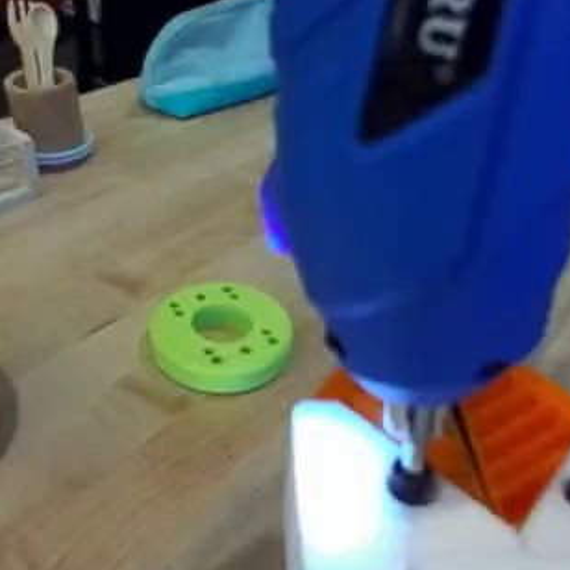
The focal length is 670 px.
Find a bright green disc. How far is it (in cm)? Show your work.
Pixel: (221, 326)
Edges: (148, 338), (291, 338)
Span in the image = 291 − 148 = 143 px
Real span ≈ 8.5 cm
Depth = focal length × real span / span in the image = 670 × 8.5 / 143 = 39.8 cm
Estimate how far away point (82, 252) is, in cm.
49.6
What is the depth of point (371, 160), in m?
0.082
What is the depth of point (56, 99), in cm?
56.0
